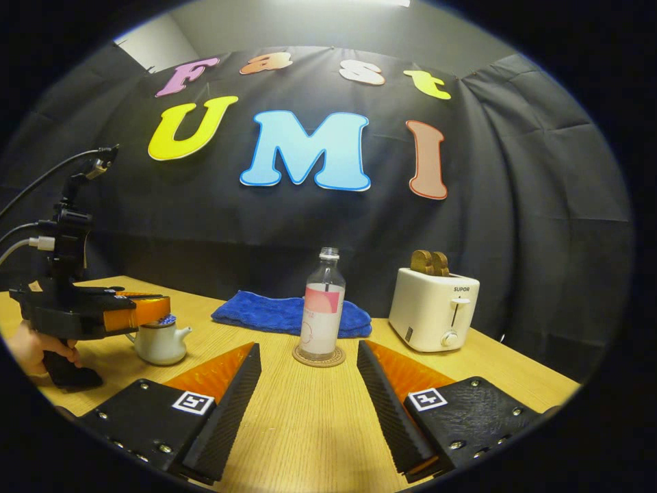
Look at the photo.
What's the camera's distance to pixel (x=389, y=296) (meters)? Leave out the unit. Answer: 0.568
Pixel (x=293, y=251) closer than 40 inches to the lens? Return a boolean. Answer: true
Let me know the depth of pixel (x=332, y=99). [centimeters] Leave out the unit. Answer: 56.2
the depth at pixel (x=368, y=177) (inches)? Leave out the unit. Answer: 22.2
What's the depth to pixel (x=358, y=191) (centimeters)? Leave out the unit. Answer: 55.9
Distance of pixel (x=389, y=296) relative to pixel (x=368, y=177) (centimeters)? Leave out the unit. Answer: 37.1
